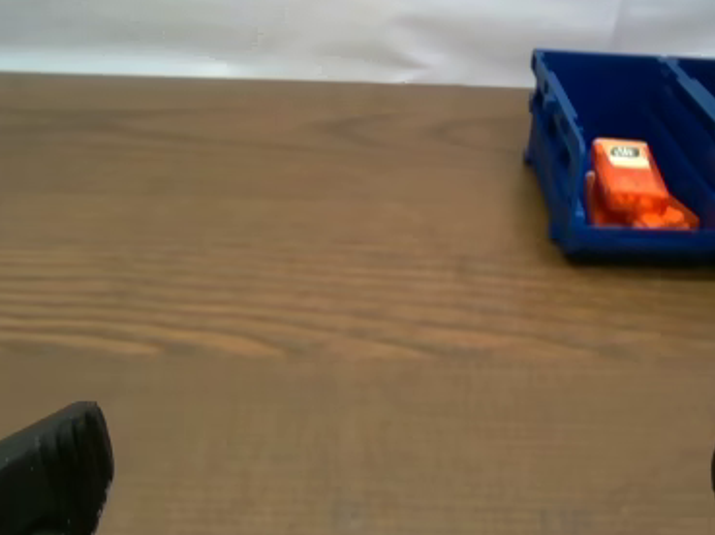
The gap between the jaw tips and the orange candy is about 32.0 centimeters.
